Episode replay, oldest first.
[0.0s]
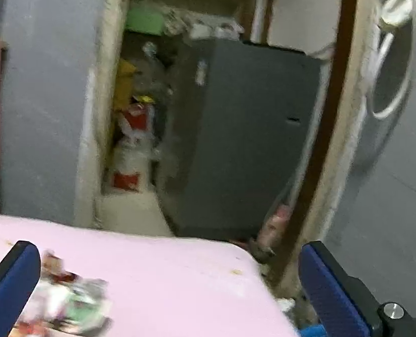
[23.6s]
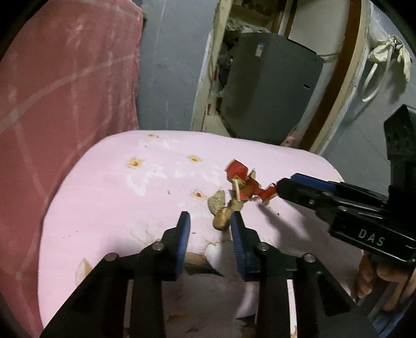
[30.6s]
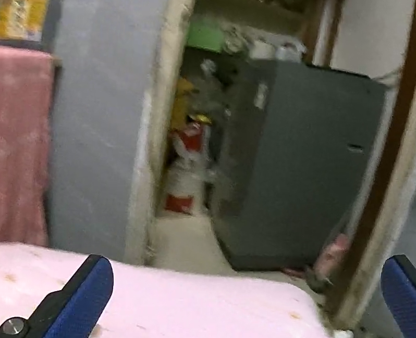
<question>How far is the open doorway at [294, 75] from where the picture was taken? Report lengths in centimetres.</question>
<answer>102.6 cm</answer>
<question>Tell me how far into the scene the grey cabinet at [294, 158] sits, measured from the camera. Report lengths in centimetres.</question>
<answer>112.3 cm</answer>
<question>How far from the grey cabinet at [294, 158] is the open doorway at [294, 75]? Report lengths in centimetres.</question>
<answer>29.9 cm</answer>
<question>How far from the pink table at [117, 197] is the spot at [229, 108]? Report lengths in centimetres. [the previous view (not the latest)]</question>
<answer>124.7 cm</answer>
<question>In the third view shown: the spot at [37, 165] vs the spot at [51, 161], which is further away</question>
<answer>the spot at [51, 161]</answer>
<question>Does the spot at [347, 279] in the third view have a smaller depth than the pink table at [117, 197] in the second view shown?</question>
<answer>no</answer>
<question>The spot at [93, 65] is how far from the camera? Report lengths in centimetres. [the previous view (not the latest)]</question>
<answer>13.9 cm</answer>
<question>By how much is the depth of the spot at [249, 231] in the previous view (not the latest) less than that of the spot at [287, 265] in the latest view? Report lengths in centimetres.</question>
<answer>119.0 cm</answer>
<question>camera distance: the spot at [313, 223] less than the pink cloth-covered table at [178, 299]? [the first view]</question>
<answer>no</answer>
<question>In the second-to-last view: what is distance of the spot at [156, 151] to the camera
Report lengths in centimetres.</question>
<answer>17.2 cm</answer>
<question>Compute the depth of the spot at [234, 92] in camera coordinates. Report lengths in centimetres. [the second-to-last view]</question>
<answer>110.2 cm</answer>
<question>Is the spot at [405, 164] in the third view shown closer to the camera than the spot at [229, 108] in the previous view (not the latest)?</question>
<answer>yes</answer>
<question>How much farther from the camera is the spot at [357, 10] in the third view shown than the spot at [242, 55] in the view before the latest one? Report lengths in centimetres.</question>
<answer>51.7 cm</answer>
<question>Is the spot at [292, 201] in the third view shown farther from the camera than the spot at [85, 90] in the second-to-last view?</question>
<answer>yes</answer>
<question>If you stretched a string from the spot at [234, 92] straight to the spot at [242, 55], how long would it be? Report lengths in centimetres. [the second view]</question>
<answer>31.4 cm</answer>
